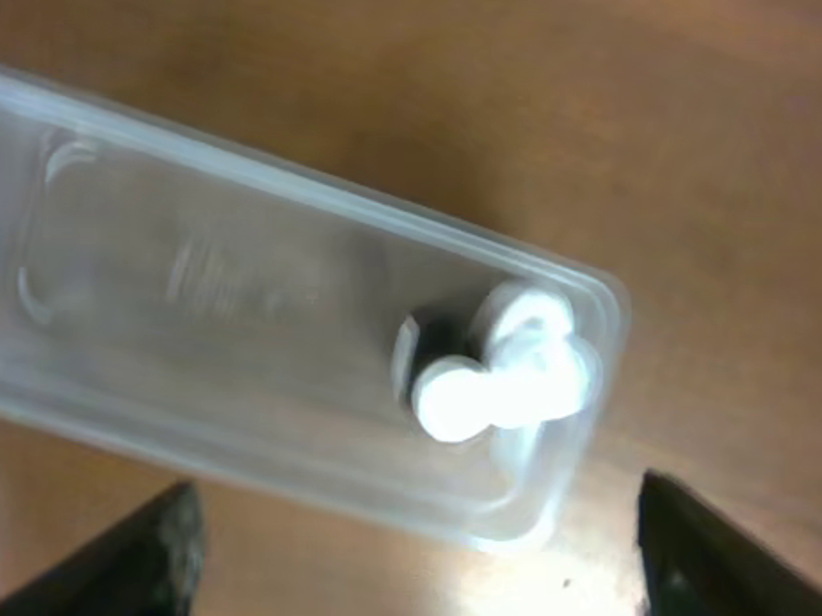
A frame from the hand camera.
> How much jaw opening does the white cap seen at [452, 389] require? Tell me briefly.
The span of the white cap seen at [452, 389] from edge to edge is 0.031m.
